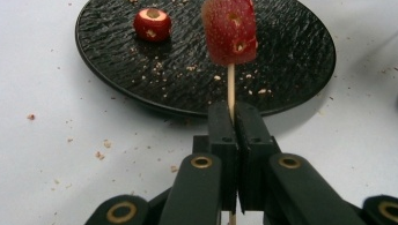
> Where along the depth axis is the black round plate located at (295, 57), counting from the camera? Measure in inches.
7.9 in
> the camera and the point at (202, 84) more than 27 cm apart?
no
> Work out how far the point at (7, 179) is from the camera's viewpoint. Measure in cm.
13.4 cm
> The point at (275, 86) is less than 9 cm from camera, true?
no
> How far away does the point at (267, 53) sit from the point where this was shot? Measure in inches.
8.2 in
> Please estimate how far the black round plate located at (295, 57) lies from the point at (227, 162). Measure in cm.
15.4 cm
